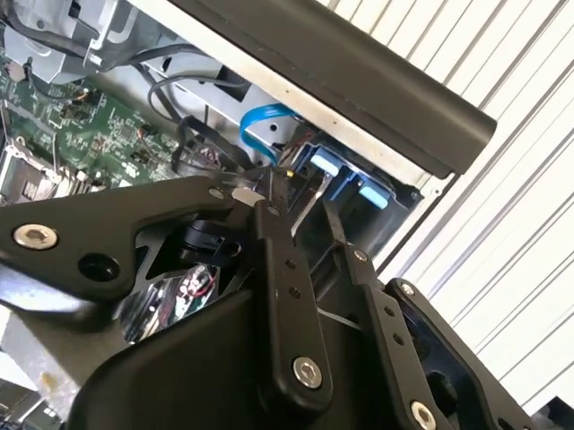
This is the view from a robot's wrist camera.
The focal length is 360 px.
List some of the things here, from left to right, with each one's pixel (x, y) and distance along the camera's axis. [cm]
1. black cable: [27, 66]; 27.2 cm
2. black cable: [68, 46]; 24.9 cm
3. green circuit board: [100, 136]; 36.1 cm
4. black cable: [143, 56]; 23.2 cm
5. black cable: [174, 79]; 24.9 cm
6. black cable: [238, 155]; 33.6 cm
7. blue ribbon cable: [255, 116]; 18.9 cm

